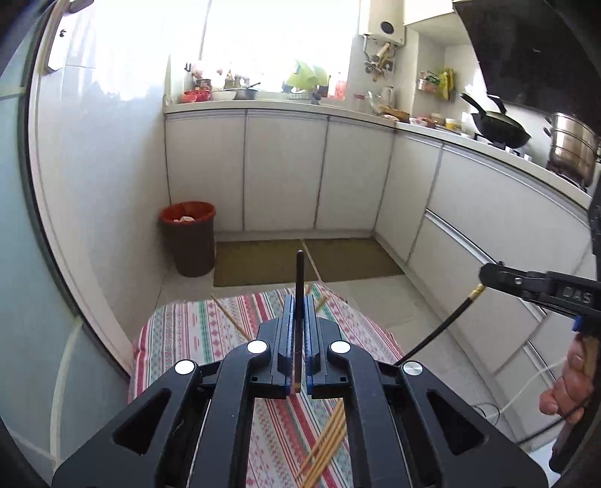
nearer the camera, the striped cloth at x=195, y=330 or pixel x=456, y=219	striped cloth at x=195, y=330
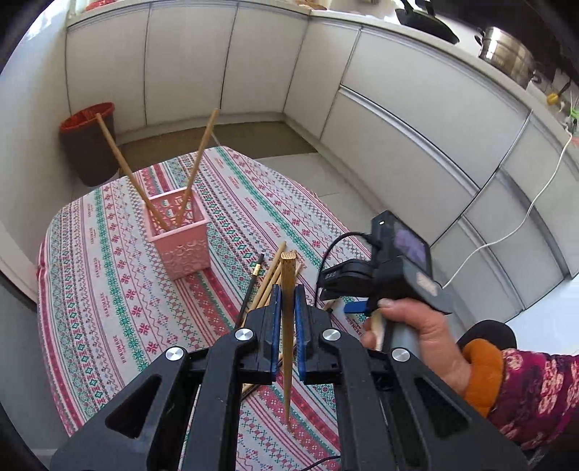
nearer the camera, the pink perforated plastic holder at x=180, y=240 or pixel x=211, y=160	pink perforated plastic holder at x=180, y=240
